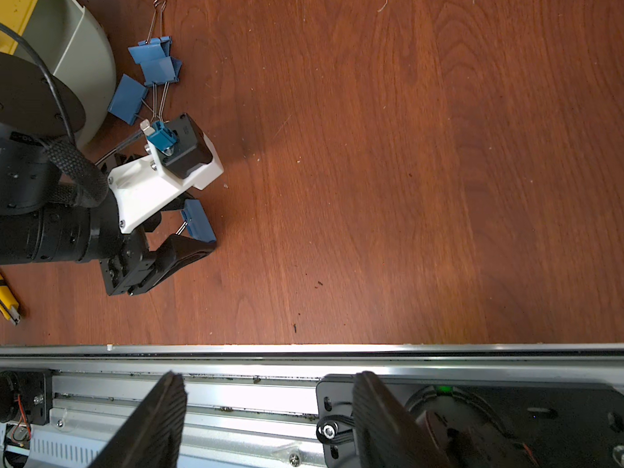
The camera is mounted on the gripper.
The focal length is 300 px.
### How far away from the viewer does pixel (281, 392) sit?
289 millimetres

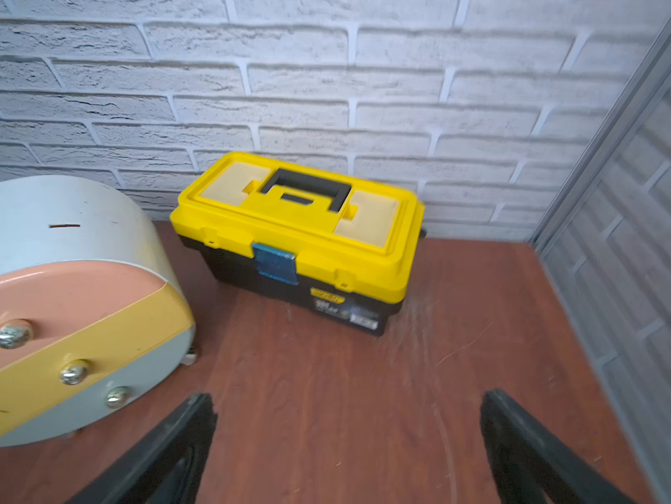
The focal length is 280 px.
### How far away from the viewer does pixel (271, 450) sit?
379 millimetres

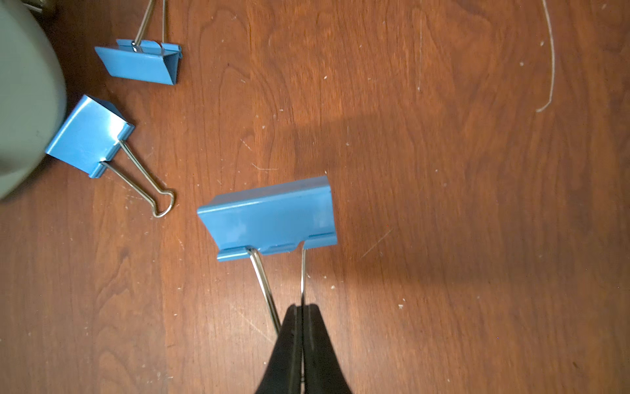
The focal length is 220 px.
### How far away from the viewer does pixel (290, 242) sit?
99 millimetres

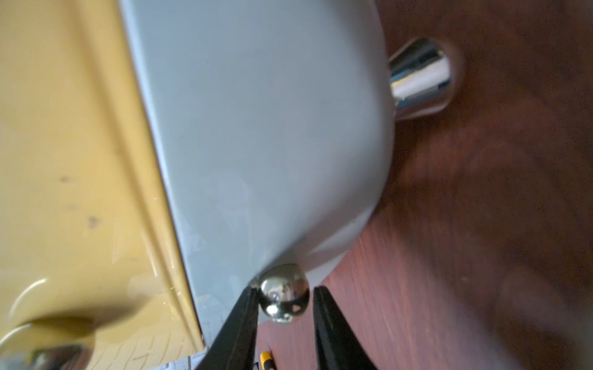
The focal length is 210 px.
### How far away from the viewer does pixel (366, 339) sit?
127 millimetres

